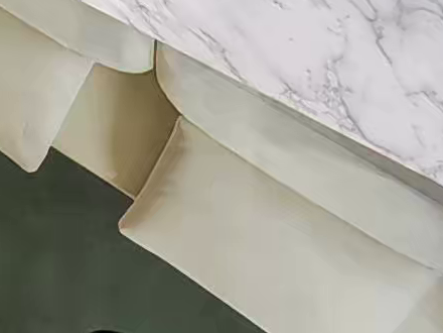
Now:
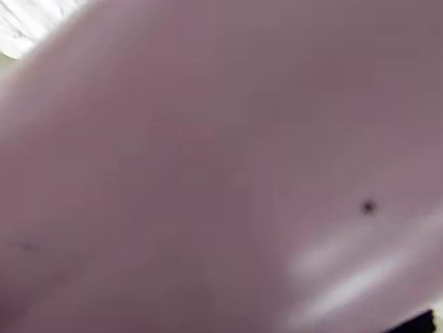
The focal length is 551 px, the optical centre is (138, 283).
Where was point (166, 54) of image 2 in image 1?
out of view
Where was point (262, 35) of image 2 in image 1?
out of view
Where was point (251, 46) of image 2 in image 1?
out of view
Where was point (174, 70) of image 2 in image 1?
out of view
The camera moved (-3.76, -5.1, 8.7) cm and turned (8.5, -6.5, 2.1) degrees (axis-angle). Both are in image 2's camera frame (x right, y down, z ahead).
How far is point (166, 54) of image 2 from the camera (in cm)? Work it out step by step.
In image 1: out of view, so can't triangulate
Depth ≈ 7.2 cm
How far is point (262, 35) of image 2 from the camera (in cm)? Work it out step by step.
In image 1: out of view, so can't triangulate
Depth ≈ 7.0 cm
